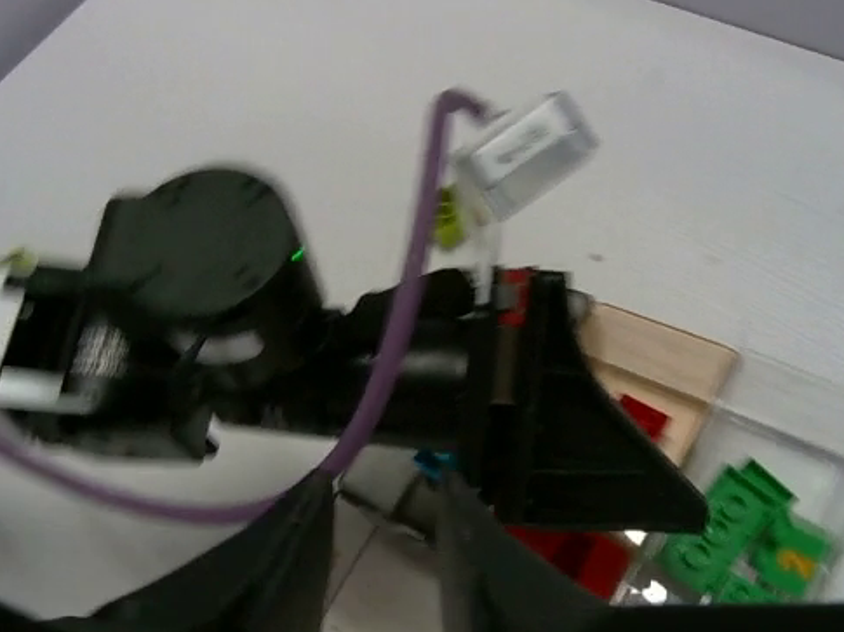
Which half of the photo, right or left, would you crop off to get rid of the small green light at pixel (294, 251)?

left

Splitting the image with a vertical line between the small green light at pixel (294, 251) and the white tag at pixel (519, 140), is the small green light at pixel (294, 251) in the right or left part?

left

